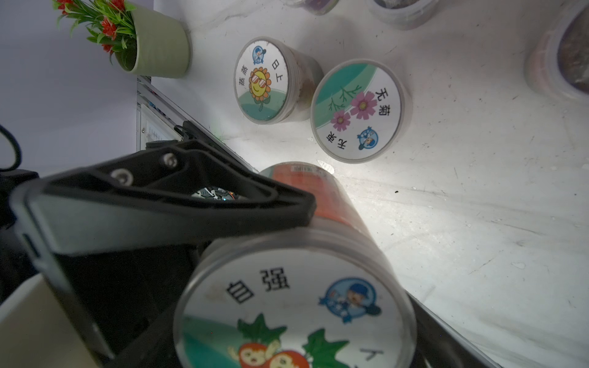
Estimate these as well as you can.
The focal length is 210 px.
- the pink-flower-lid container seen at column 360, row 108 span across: 8 centimeters
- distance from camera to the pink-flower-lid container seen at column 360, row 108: 18 centimeters
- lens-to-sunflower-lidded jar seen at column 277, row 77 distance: 21 centimeters
